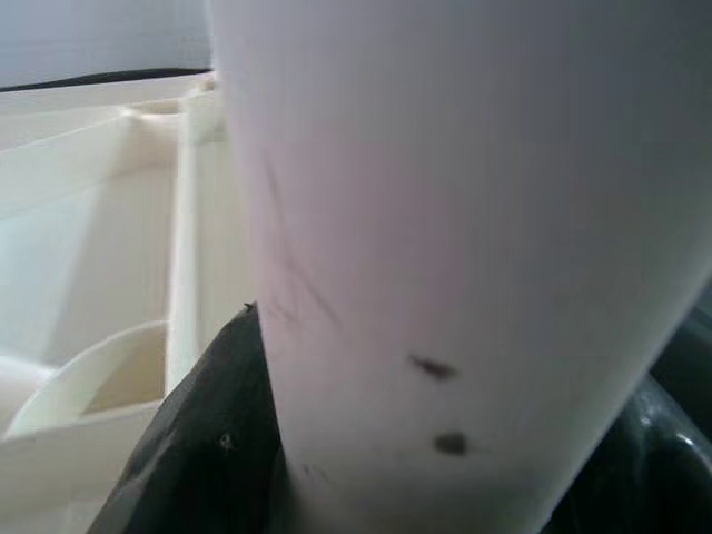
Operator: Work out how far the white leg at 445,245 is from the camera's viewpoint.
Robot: 5.1 cm
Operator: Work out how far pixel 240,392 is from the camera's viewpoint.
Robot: 6.0 cm
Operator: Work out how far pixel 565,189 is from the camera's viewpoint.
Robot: 4.6 cm
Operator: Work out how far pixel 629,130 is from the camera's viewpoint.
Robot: 4.3 cm
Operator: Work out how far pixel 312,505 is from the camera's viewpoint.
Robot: 6.2 cm
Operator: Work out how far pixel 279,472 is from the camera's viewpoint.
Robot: 6.2 cm
